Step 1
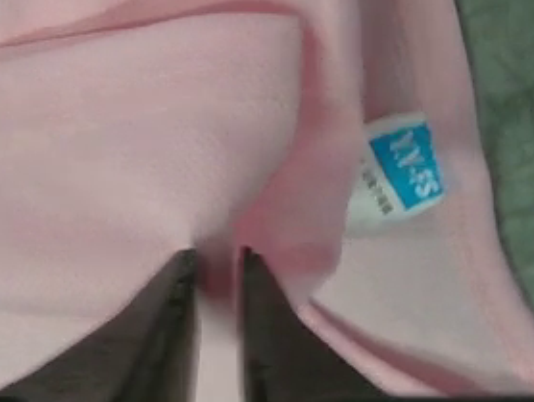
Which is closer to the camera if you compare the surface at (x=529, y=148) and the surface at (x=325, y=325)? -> the surface at (x=529, y=148)
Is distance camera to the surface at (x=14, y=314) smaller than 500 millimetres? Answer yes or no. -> yes
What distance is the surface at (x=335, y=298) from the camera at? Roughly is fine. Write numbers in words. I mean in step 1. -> two hundred seven millimetres
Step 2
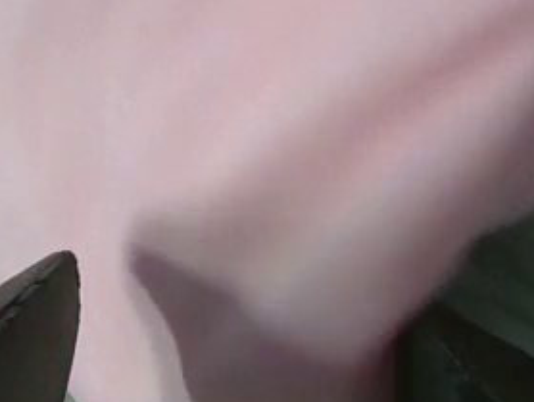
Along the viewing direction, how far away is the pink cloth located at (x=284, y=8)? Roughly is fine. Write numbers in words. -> one hundred nineteen millimetres
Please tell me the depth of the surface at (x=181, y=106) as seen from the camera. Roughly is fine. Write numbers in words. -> one hundred thirty-nine millimetres
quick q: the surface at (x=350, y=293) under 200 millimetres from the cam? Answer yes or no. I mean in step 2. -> yes
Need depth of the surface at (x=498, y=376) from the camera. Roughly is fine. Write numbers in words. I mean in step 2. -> eighty-seven millimetres
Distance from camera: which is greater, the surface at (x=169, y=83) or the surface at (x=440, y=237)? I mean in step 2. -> the surface at (x=169, y=83)
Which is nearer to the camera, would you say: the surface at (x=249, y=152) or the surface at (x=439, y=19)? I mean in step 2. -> the surface at (x=439, y=19)
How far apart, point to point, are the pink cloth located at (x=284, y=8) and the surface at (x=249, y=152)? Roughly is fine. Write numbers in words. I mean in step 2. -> twenty-five millimetres
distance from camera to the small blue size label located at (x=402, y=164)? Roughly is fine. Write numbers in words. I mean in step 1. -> one hundred seventy-seven millimetres
